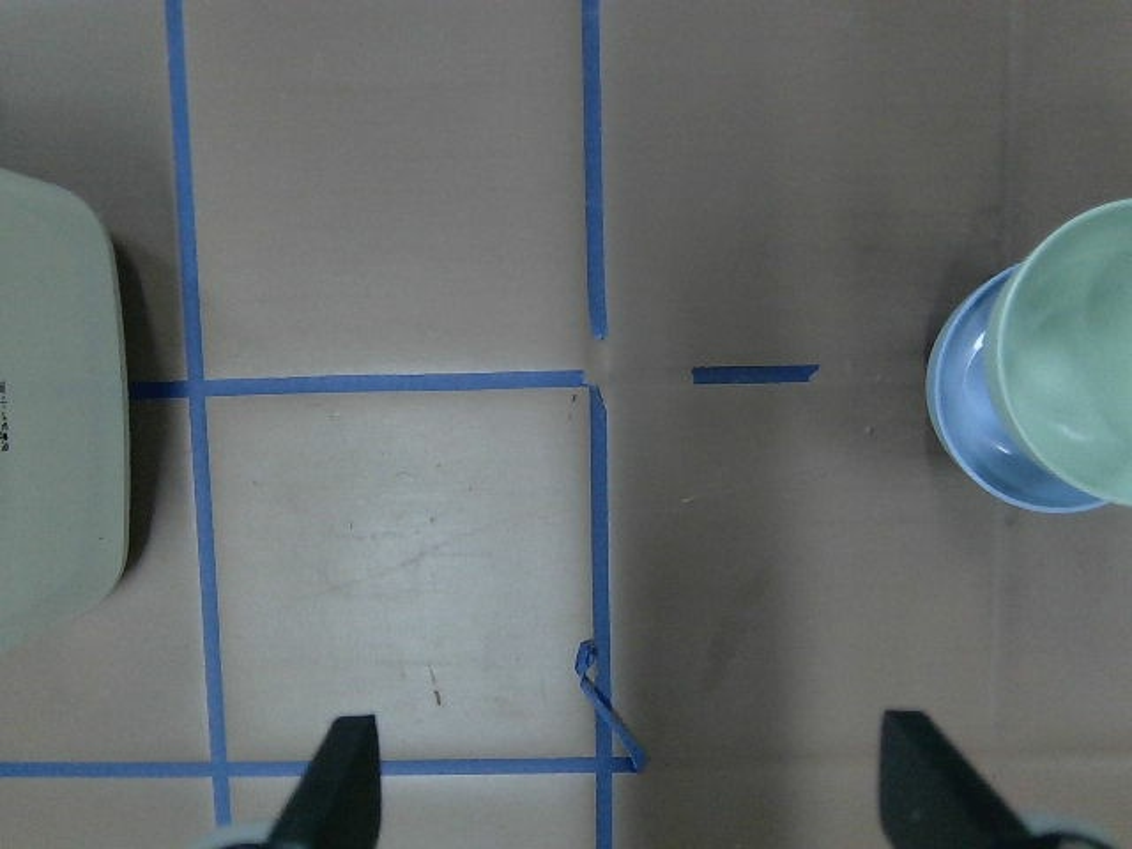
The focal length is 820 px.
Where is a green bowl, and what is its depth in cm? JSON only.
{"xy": [1058, 331], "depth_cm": 37.2}
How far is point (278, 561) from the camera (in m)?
0.497
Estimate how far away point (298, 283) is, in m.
0.482
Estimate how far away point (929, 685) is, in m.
0.497
